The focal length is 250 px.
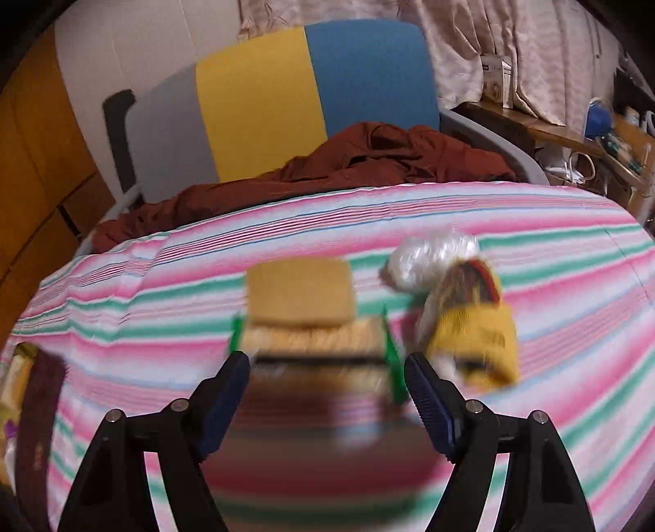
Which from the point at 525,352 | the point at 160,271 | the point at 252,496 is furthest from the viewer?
the point at 160,271

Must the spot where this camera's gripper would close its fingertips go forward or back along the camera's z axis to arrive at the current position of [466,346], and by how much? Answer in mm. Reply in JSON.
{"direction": "back", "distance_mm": 25}

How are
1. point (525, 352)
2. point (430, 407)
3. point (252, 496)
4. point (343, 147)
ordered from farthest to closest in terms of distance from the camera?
point (343, 147)
point (525, 352)
point (252, 496)
point (430, 407)

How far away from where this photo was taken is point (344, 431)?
121 mm

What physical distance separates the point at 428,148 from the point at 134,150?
0.988m

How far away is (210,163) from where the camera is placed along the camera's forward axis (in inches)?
27.66

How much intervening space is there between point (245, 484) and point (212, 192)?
13.25 inches

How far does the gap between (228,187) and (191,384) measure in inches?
10.50

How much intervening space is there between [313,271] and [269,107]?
72.1 cm

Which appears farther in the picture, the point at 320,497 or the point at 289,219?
the point at 289,219

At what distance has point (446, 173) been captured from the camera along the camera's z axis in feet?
1.260

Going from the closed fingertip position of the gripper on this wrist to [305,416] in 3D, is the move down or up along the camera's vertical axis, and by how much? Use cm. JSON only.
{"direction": "down", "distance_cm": 3.7}

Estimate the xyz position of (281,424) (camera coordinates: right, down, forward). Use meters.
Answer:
(-0.026, 0.079, 0.128)

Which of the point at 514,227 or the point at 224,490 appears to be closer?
the point at 224,490

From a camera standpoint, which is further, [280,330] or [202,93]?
[202,93]

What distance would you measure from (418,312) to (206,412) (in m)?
0.140

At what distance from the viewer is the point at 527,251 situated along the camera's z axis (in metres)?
0.177

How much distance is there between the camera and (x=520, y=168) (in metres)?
0.337

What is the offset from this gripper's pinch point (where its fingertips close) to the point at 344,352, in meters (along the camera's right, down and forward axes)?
(0.009, -0.001, 0.006)

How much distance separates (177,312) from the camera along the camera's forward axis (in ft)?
0.656

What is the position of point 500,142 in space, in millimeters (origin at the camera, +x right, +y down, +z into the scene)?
(394, -325, 396)

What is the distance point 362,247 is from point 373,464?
0.541 feet

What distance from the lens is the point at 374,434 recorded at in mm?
117

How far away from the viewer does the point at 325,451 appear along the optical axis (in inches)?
4.52

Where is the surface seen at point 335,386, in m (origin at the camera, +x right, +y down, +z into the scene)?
(0.005, 0.053, 0.125)

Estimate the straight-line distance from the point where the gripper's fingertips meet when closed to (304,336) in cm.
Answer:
2.0

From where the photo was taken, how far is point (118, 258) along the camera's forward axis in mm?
297
